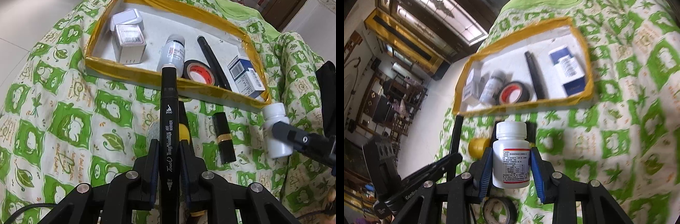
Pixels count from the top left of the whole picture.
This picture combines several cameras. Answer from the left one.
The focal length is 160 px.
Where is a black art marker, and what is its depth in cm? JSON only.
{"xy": [169, 120], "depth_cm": 11.8}
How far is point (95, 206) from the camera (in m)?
0.060
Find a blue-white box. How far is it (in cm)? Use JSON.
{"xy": [246, 76], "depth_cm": 25.6}
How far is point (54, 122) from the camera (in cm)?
12.9
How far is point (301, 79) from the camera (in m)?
0.248
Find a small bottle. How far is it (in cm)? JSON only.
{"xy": [174, 50], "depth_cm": 20.9}
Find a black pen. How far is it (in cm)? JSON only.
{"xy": [212, 60], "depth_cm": 27.1}
